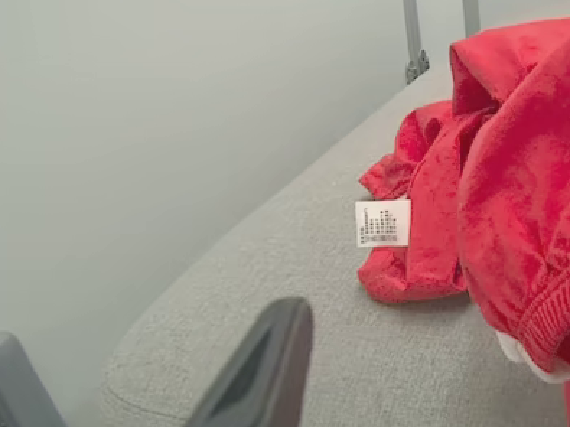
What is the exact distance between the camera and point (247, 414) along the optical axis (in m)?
0.084

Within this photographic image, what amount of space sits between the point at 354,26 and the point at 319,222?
2.877 feet

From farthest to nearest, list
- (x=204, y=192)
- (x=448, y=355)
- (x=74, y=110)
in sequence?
(x=204, y=192), (x=74, y=110), (x=448, y=355)

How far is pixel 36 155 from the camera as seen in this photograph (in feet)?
2.442

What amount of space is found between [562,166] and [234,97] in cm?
81.0

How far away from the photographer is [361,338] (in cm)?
36.7

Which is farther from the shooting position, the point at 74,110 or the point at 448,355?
the point at 74,110

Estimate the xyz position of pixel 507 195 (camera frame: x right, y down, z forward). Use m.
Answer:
(0.073, -0.007, 0.226)

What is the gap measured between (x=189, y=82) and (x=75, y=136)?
0.189 m

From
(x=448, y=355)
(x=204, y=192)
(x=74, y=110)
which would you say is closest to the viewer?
(x=448, y=355)

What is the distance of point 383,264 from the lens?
0.387 metres

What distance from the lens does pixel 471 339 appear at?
0.336 metres

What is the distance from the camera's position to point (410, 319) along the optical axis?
0.363m

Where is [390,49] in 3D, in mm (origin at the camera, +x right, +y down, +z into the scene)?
(213, -329, 1430)

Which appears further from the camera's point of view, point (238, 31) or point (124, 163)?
point (238, 31)

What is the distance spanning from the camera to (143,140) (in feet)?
2.833

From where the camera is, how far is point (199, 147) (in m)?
0.946

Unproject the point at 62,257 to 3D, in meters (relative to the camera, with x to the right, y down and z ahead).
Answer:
(-0.213, 0.046, 0.772)

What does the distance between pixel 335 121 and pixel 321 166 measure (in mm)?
631

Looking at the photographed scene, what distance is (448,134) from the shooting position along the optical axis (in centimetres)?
38.1

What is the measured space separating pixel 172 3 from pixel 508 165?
0.731 metres

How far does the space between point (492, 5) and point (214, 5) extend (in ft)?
2.444
